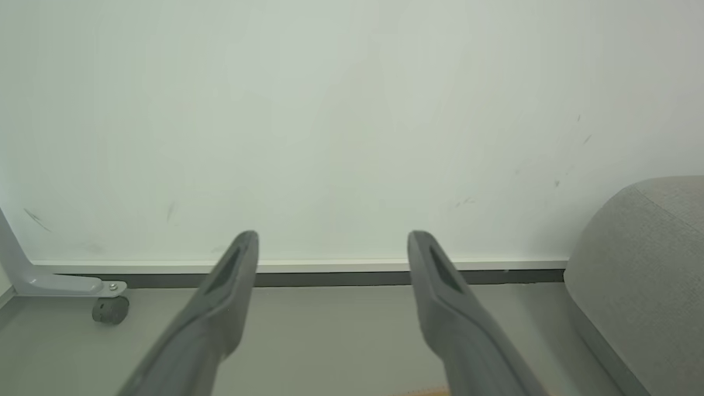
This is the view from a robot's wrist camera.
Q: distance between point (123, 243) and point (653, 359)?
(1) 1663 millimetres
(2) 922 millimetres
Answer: (2) 922 millimetres
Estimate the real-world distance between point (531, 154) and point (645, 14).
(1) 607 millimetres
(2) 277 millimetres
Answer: (2) 277 millimetres
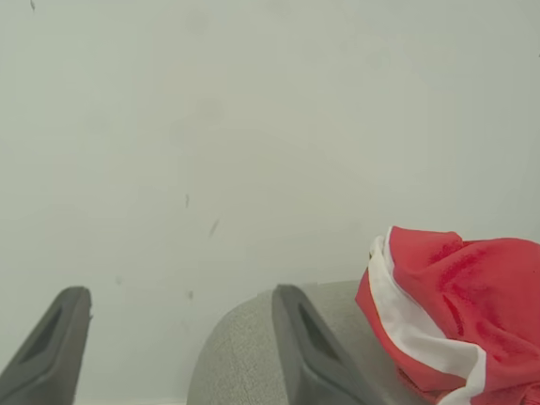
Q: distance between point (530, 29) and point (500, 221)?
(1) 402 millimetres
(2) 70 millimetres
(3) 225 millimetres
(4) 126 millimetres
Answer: (3) 225 millimetres
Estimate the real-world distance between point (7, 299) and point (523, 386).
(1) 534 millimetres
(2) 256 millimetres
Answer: (1) 534 millimetres
